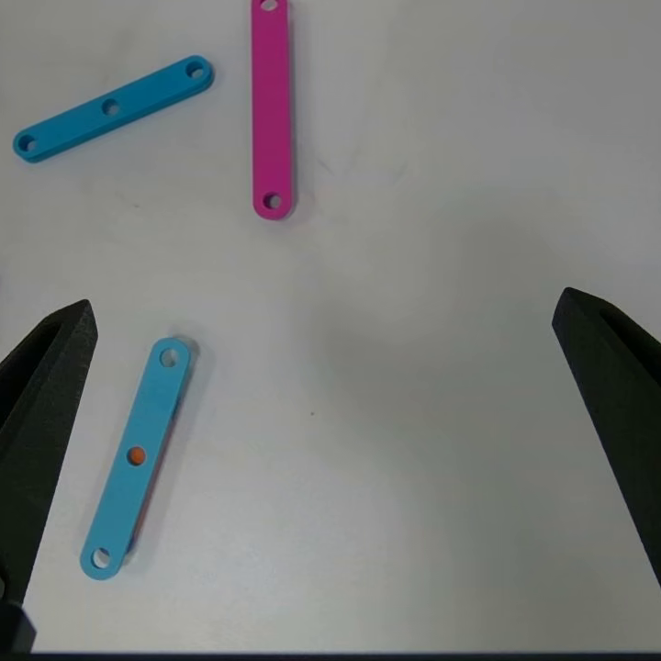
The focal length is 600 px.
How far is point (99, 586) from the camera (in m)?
0.292
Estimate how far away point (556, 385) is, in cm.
28.5
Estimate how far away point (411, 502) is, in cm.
28.3
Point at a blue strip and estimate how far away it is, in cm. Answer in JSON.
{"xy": [184, 79], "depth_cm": 32.3}
